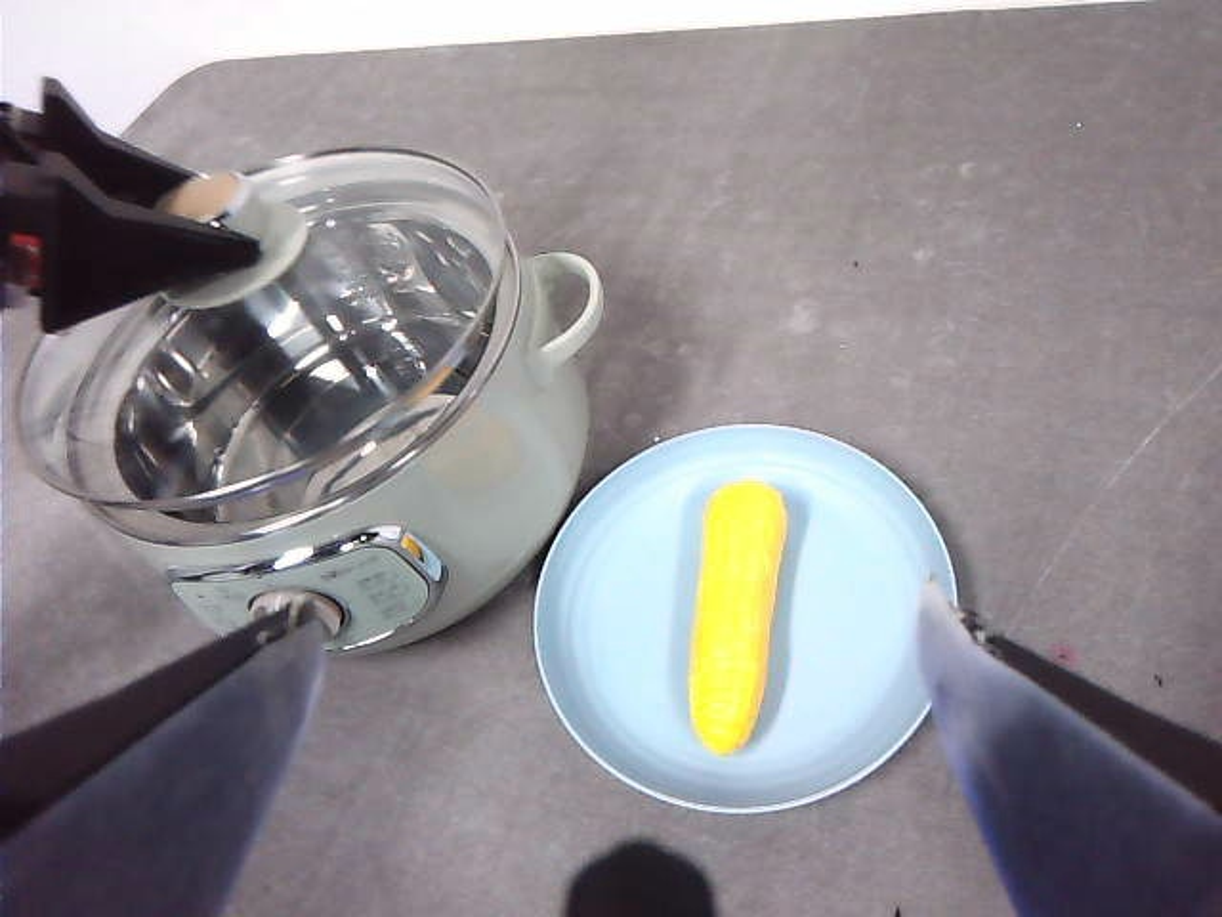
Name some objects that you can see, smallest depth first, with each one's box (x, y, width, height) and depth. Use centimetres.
1. yellow corn cob: [689, 481, 98, 274], 41.5 cm
2. white electric cooker: [19, 149, 582, 504], 42.1 cm
3. light blue plate: [535, 426, 420, 386], 44.9 cm

